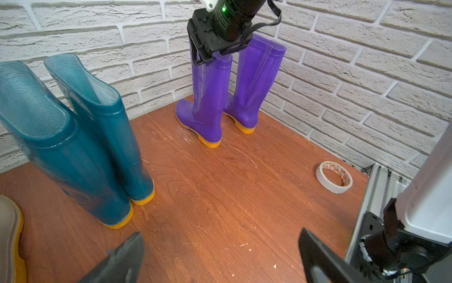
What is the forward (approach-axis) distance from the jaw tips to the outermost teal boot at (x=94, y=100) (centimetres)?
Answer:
14.6
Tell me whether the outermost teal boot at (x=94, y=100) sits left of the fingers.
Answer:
Yes
